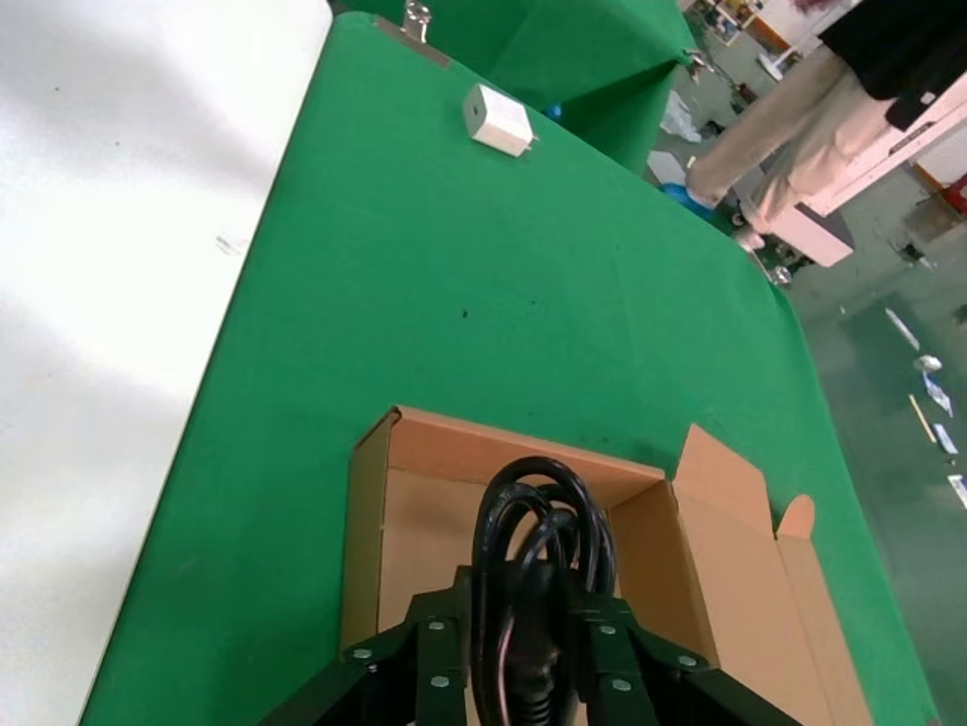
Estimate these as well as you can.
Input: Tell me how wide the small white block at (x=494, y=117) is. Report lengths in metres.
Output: around 0.067 m
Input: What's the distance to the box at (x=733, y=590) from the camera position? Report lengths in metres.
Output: around 0.339 m
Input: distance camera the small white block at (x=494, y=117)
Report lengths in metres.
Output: around 0.508 m
